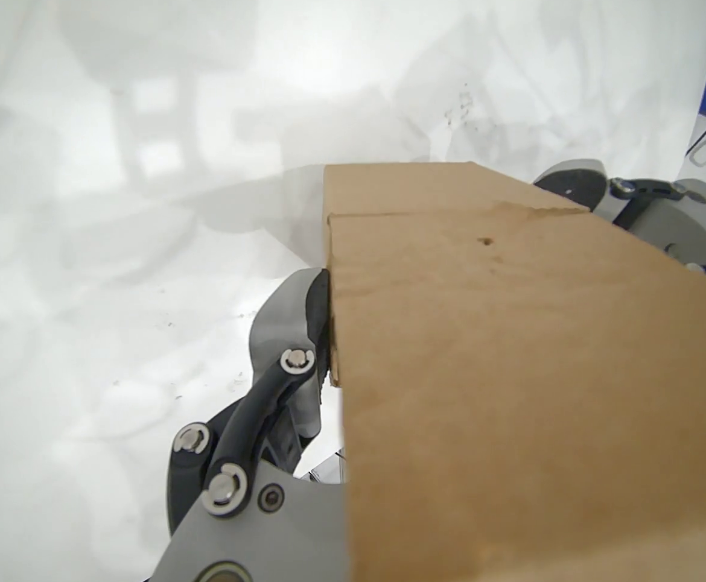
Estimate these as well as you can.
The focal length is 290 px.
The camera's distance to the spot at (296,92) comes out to 0.139 meters.
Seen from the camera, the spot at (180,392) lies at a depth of 0.191 meters.
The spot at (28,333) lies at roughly 0.127 meters from the camera.
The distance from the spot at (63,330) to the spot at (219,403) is 0.114 meters.
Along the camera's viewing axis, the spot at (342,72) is 0.144 meters out.
